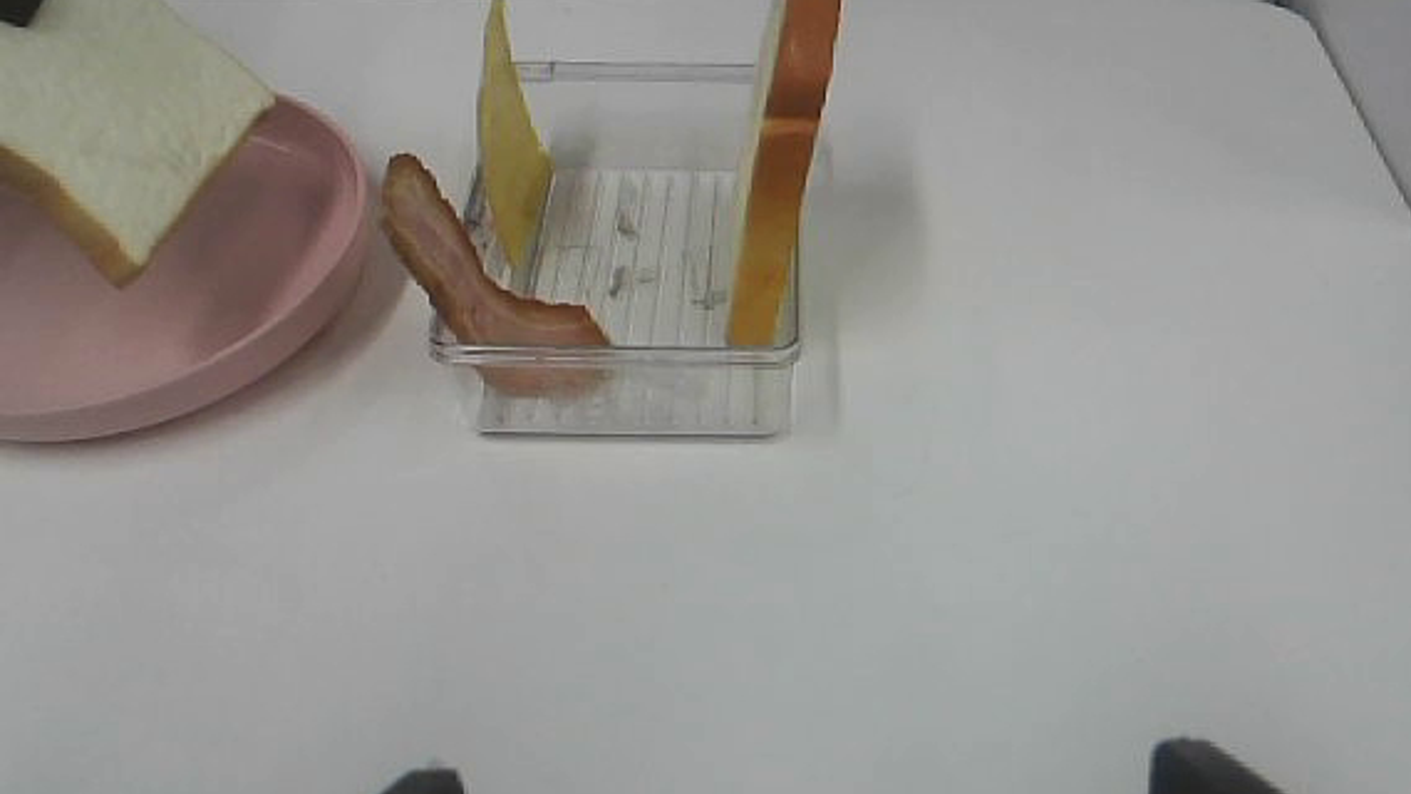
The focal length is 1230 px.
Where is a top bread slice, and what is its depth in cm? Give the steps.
Pixel: (125, 105)
Edge pixels: (30, 196), (180, 17)
Span in pixels = sqrt((180 - 30)**2 + (196 - 17)**2) = 234 px
Real span ~ 8.5 cm
Distance = focal length * real span / span in pixels = 1230 * 8.5 / 234 = 44.7 cm
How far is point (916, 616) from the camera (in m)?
0.42
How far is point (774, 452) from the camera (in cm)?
46.7
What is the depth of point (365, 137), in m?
0.59
